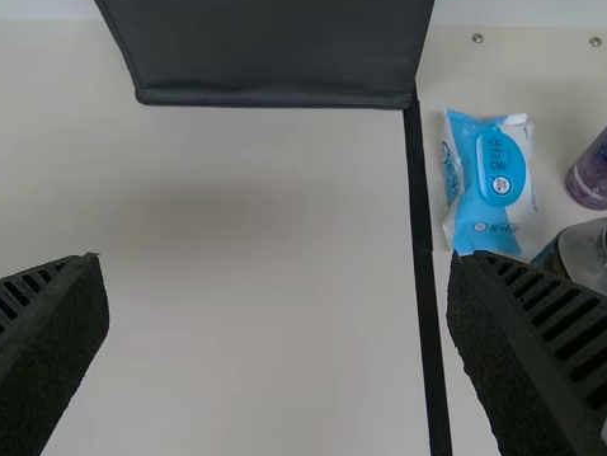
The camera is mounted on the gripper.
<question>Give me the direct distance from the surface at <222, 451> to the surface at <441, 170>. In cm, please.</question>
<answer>33.4</answer>
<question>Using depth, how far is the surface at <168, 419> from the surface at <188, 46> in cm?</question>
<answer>33.6</answer>
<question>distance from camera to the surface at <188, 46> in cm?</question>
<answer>47.5</answer>
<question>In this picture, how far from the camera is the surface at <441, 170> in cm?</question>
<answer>51.0</answer>
